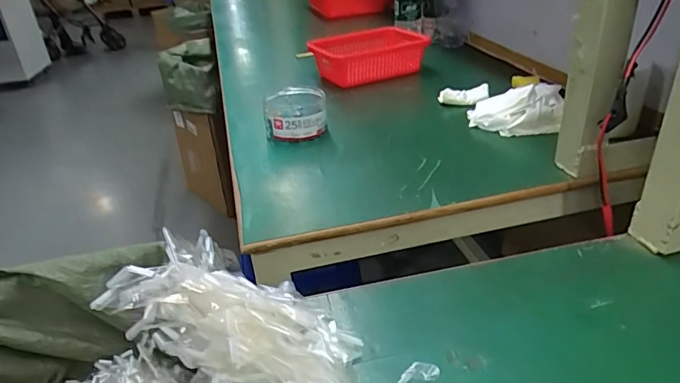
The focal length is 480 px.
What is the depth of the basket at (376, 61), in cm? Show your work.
Opposite edges: (315, 63), (430, 43)
True size ≈ 24.0 cm
Size in pixels = √((430 - 315)² + (63 - 43)²) = 117 px
Distance = focal length · true size / size in pixels = 480 · 24.0 / 117 = 98.5 cm
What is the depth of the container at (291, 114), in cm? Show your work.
Opposite edges: (263, 114), (326, 114)
True size ≈ 9.8 cm
Size in pixels = 326 - 263 = 63 px
Distance = focal length · true size / size in pixels = 480 · 9.8 / 63 = 74.7 cm
